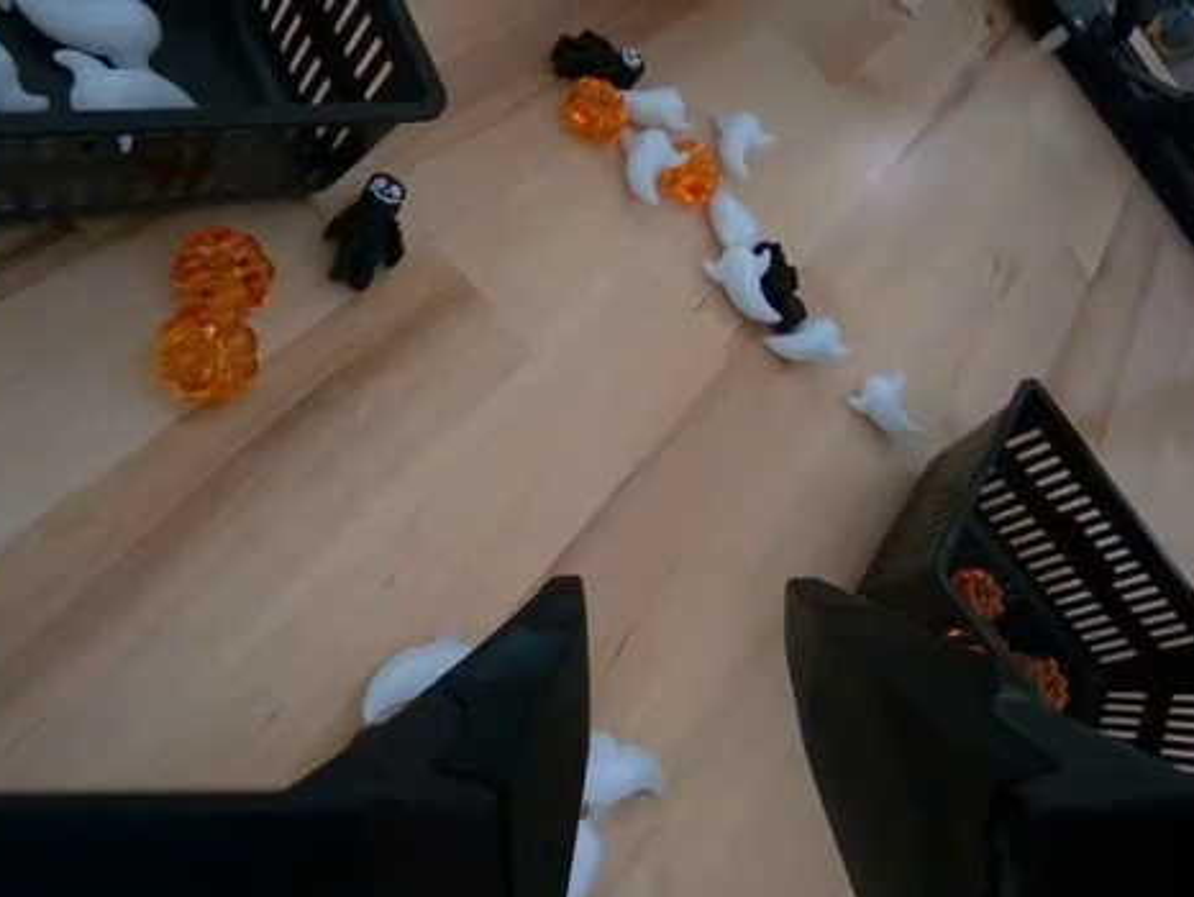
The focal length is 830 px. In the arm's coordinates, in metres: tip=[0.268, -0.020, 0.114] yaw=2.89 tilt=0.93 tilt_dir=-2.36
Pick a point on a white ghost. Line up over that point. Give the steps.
White ghost: at (880, 401)
Going straight down, the gripper lands at: (388, 711)
Offset right in the image ~ 0.178 m
Offset up in the image ~ 0.130 m
Image right, in the arm's axes = (cos(yaw), sin(yaw)) = (cos(2.89), sin(2.89)) = (-0.969, 0.249)
Image up, in the arm's axes = (-sin(yaw), cos(yaw)) = (-0.249, -0.969)
Move = offset right * image right + offset up * image up = 0.178 * (-0.969, 0.249) + 0.130 * (-0.249, -0.969) = (-0.205, -0.082) m
New position = tip + move = (0.268, -0.020) + (-0.205, -0.082) = (0.063, -0.102) m
Length of the move = sqrt((-0.205)**2 + (-0.082)**2) = 0.221 m
Lined up to begin with (within 0.02 m)? 0.221 >= 0.02, so no
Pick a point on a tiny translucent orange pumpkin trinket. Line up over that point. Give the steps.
Tiny translucent orange pumpkin trinket: at (595, 103)
Going straight down, the gripper lands at: (388, 711)
Offset right in the image ~ 0.044 m
Offset up in the image ~ 0.213 m
Image right, in the arm's axes = (cos(yaw), sin(yaw)) = (cos(2.89), sin(2.89)) = (-0.969, 0.249)
Image up, in the arm's axes = (-sin(yaw), cos(yaw)) = (-0.249, -0.969)
Move = offset right * image right + offset up * image up = 0.044 * (-0.969, 0.249) + 0.213 * (-0.249, -0.969) = (-0.096, -0.195) m
New position = tip + move = (0.268, -0.020) + (-0.096, -0.195) = (0.172, -0.215) m
Length of the move = sqrt((-0.096)**2 + (-0.195)**2) = 0.217 m
Lined up to begin with (within 0.02 m)? 0.217 >= 0.02, so no
